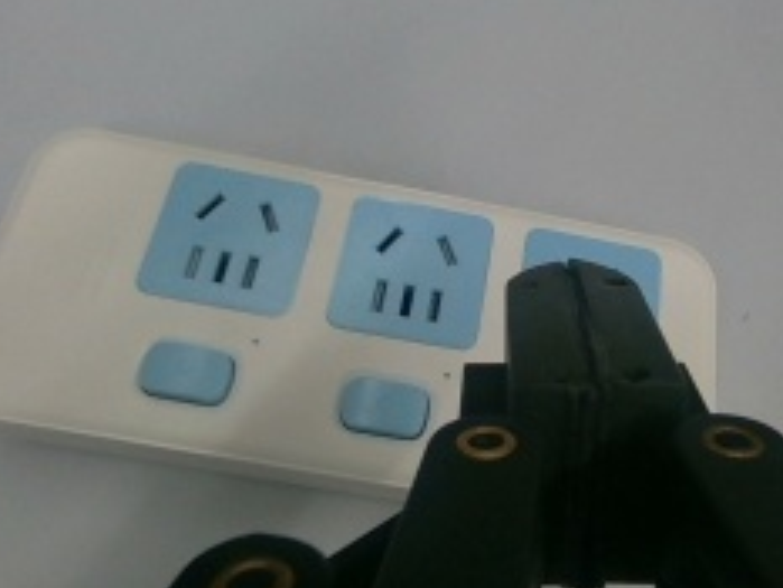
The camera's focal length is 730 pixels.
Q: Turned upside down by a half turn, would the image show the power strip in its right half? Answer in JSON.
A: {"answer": "yes"}
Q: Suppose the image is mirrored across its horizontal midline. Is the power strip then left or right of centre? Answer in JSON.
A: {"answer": "left"}
